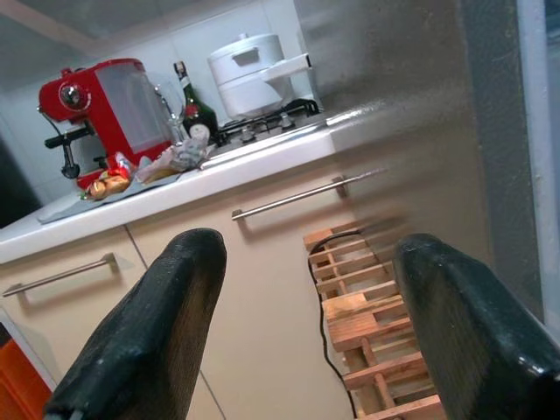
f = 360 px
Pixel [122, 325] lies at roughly 0.061 metres from the camera.
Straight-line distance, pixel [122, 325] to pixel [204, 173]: 0.551 metres.
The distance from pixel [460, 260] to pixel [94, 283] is 0.713 metres.
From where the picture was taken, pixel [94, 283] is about 0.660 metres away.
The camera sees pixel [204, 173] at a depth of 0.596 metres.
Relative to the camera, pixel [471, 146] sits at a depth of 0.152 metres.
